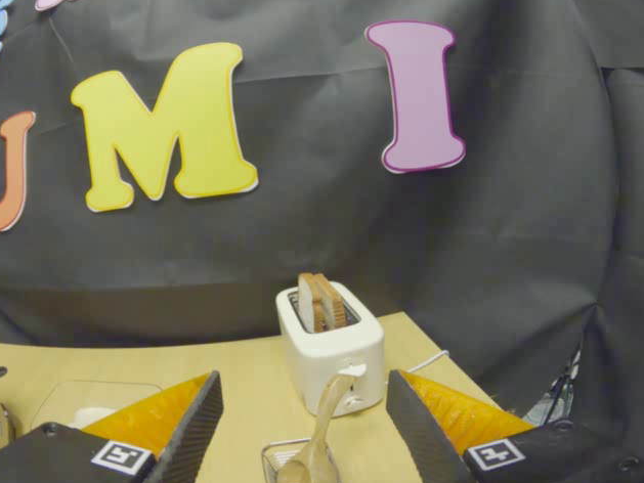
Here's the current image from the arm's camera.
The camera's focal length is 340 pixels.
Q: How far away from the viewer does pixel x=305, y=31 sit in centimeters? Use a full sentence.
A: The distance between the lens and pixel x=305, y=31 is 49 centimeters.
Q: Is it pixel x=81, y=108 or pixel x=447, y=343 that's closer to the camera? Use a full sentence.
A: In the depth comparison of pixel x=81, y=108 and pixel x=447, y=343, the closer one is pixel x=81, y=108.
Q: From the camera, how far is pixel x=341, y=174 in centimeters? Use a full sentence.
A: Pixel x=341, y=174 lies at roughly 55 centimeters from the camera.
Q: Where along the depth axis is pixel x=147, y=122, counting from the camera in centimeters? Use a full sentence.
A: The distance between the lens and pixel x=147, y=122 is 51 centimeters.
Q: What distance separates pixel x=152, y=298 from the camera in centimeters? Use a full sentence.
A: The camera's distance to pixel x=152, y=298 comes out to 61 centimeters.
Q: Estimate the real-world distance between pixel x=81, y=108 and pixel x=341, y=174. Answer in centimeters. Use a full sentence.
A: Pixel x=81, y=108 and pixel x=341, y=174 sit about 53 centimeters from each other.
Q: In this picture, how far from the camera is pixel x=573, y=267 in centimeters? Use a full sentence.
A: Pixel x=573, y=267 sits 58 centimeters from the camera.
